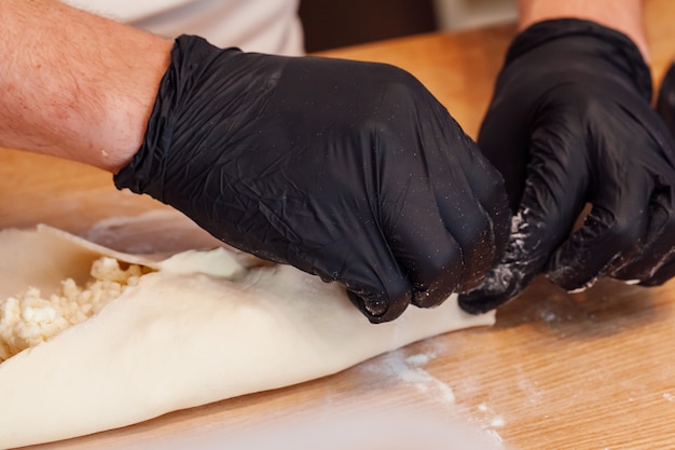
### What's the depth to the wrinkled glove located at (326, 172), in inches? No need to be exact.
That's 18 inches.

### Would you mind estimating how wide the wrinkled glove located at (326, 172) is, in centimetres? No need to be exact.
Around 8 centimetres across.

